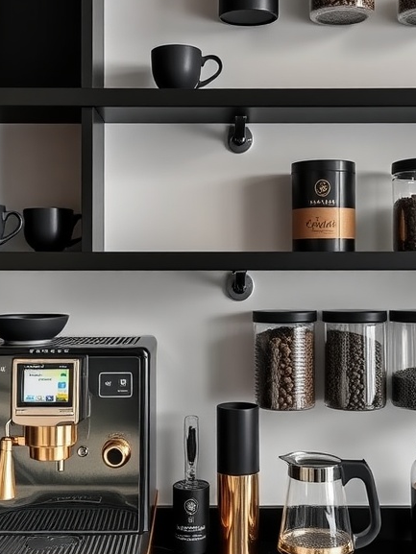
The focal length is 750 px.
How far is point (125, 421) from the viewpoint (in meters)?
1.44

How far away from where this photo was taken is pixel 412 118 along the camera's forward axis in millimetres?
1638

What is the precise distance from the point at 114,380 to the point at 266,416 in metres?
0.42

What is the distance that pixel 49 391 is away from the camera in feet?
4.54

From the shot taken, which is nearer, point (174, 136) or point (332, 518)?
point (332, 518)

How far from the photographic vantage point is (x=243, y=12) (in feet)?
5.28

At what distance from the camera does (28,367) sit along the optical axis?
139 centimetres

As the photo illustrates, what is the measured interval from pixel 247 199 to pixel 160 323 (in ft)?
1.11

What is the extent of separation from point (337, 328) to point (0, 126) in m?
0.86

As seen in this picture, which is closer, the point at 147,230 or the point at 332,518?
the point at 332,518

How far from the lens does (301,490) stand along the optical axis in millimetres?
1433

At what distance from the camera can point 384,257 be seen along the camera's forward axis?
4.79 ft

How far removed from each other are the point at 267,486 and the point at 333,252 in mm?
569

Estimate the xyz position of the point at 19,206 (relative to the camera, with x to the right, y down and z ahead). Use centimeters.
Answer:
(-42, -15, 168)

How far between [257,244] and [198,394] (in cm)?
36

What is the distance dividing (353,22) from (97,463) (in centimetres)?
108

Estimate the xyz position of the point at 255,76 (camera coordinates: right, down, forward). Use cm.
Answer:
(11, -45, 170)

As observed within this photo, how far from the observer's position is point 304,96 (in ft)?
4.87

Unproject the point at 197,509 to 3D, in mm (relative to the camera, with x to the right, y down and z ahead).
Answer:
(-21, 465, 1494)

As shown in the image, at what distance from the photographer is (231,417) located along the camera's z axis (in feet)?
4.88

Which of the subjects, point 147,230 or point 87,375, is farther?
point 147,230
